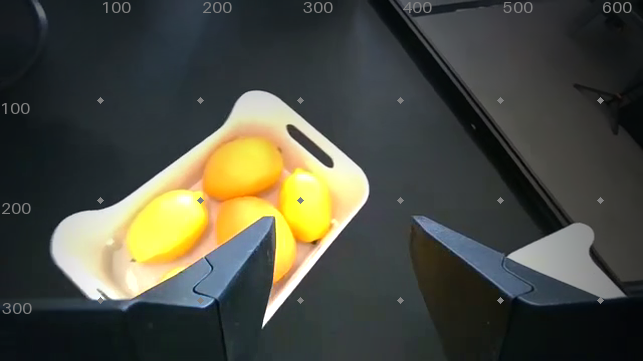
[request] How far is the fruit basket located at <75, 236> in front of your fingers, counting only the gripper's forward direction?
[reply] Approximately 89mm
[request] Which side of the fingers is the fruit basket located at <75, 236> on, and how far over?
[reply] Left by 172mm
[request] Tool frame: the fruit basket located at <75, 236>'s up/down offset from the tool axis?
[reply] Down by 52mm
